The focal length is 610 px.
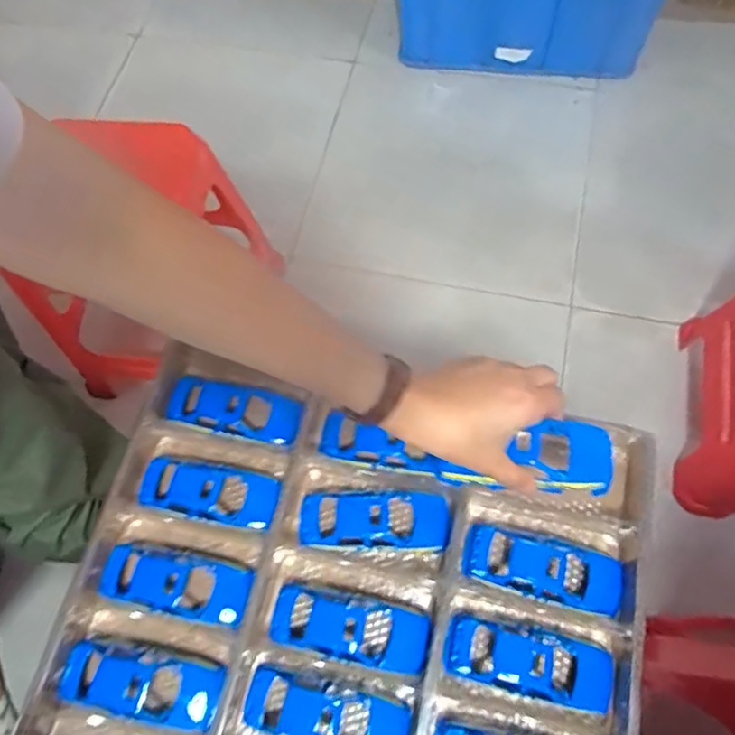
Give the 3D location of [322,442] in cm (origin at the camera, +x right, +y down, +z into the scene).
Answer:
(-4.2, 7.1, 57.8)

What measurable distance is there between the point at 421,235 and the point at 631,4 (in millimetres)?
644

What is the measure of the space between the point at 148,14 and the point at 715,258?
1.561m

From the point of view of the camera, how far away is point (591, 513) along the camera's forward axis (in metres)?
0.554

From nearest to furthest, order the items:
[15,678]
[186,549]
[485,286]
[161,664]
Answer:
[161,664]
[186,549]
[15,678]
[485,286]

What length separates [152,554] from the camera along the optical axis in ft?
1.750

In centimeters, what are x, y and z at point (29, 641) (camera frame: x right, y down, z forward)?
(-57.8, 46.8, 104.8)

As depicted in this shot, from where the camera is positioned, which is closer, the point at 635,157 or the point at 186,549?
the point at 186,549

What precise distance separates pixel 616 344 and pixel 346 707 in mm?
934

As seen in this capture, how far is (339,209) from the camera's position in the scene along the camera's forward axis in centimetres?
138.5

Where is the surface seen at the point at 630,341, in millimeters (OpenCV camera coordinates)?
(520, -51, 1211)

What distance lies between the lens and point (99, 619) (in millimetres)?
541

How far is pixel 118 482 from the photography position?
0.539 m

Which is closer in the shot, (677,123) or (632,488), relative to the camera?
(632,488)

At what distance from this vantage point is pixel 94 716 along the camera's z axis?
0.491 metres

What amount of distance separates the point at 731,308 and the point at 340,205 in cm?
80.8

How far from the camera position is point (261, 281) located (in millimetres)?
355

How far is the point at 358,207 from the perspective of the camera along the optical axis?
139.1 cm

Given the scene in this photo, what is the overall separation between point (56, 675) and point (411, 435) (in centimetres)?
36.2

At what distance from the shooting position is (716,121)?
141.0cm

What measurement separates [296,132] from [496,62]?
49.9 cm

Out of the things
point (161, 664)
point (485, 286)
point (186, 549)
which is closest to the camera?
point (161, 664)
